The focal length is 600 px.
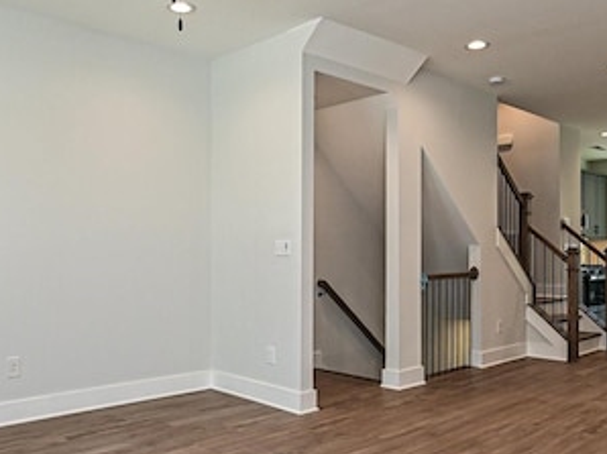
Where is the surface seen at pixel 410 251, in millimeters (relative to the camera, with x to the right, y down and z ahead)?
(926, 214, 5188)

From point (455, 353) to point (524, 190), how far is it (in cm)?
309

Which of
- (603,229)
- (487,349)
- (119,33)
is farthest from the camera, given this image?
(603,229)

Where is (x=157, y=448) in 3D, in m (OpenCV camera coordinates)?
(-0.87, 1.32, 3.54)

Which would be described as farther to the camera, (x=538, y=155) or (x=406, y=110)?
(x=538, y=155)

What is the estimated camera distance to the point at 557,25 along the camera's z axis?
14.3 ft

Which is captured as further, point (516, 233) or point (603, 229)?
point (603, 229)

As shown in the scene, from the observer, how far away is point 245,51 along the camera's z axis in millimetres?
4889

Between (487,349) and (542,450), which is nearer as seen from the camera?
(542,450)

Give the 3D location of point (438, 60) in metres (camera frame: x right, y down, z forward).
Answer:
(1.18, -1.45, 5.24)

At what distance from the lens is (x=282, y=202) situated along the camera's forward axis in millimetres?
4552

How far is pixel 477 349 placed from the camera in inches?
239

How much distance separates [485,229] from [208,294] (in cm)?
293

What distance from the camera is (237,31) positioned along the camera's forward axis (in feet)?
14.7

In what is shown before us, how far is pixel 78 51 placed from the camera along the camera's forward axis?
14.5 feet

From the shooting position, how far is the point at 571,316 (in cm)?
655

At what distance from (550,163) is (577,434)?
4915mm

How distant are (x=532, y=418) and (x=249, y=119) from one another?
3089mm

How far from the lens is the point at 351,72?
4.82 meters

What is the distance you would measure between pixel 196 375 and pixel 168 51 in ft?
8.81

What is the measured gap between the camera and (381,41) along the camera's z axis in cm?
469

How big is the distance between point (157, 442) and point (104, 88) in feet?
8.56

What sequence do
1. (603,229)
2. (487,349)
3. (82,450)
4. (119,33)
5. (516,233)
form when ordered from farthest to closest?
(603,229)
(516,233)
(487,349)
(119,33)
(82,450)
